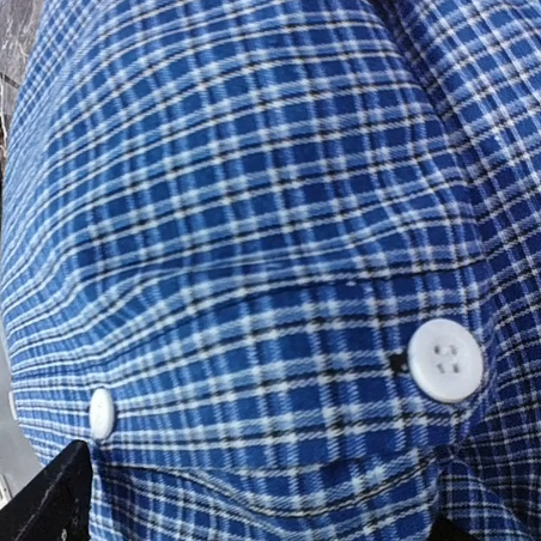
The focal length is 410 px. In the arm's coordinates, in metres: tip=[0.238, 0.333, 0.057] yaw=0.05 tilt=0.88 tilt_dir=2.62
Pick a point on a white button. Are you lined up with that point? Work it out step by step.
White button: pixel (102, 403)
Going straight down, the gripper lands at: (217, 462)
Offset right in the picture ≈ -0.015 m
Offset up in the picture ≈ 0.018 m
Picture right, in the arm's axes = (cos(yaw), sin(yaw)) = (cos(0.05), sin(0.05)) = (0.999, 0.050)
Picture up, in the arm's axes = (-sin(yaw), cos(yaw)) = (-0.050, 0.999)
Move = offset right × picture right + offset up × picture up = -0.015 × (0.999, 0.050) + 0.018 × (-0.050, 0.999) = (-0.016, 0.017) m
New position = tip + move = (0.238, 0.333) + (-0.016, 0.017) = (0.222, 0.350) m
Length of the move = √((-0.016)² + 0.017²) = 0.023 m
Lined up (within 0.02 m)? 0.023 ≥ 0.02, so no
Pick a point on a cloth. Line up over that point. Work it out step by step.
Cloth: pixel (275, 169)
Going straight down, the gripper lands at: (217, 462)
Offset right in the picture ≈ 0.020 m
Offset up in the picture ≈ 0.068 m
Picture right, in the arm's axes = (cos(yaw), sin(yaw)) = (cos(0.05), sin(0.05)) = (0.999, 0.050)
Picture up, in the arm's axes = (-sin(yaw), cos(yaw)) = (-0.050, 0.999)
Move = offset right × picture right + offset up × picture up = 0.020 × (0.999, 0.050) + 0.068 × (-0.050, 0.999) = (0.017, 0.069) m
New position = tip + move = (0.238, 0.333) + (0.017, 0.069) = (0.255, 0.402) m
Length of the move = √(0.017² + 0.069²) = 0.071 m
Already lined up (within 0.02 m)? 0.071 ≥ 0.02, so no
